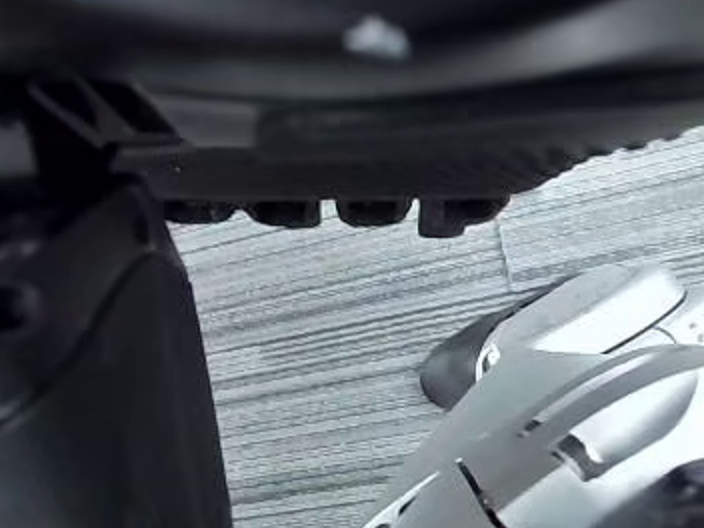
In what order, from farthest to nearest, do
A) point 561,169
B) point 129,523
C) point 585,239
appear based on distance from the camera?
point 585,239
point 561,169
point 129,523

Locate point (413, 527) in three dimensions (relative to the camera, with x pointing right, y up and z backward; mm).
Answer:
(10, -41, -92)

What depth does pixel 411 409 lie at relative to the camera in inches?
23.54

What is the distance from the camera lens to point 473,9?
52mm

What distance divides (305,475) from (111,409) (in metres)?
0.601

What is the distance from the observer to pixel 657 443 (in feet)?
0.206

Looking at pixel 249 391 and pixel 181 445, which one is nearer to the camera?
pixel 181 445

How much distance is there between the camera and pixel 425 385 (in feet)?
1.921

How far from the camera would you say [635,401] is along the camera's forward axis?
7.2 cm

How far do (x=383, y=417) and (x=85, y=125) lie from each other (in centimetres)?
57.4

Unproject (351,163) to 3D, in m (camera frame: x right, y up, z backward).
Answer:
(0.000, 0.011, -0.072)

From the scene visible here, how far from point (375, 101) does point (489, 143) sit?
1.7 cm

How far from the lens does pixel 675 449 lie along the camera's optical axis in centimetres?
6.1

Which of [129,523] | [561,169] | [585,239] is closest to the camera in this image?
[129,523]

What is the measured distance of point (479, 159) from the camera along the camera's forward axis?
0.075m

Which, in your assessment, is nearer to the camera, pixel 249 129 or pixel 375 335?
pixel 249 129

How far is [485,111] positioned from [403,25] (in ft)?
0.045

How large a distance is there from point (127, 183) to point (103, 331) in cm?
1.7

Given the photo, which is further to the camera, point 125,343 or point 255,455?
point 255,455

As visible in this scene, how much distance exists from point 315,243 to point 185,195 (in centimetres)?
56.8

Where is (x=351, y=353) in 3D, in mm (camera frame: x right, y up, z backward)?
(-1, -92, -620)

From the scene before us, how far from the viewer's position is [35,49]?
4.8 cm

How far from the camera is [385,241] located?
631 millimetres
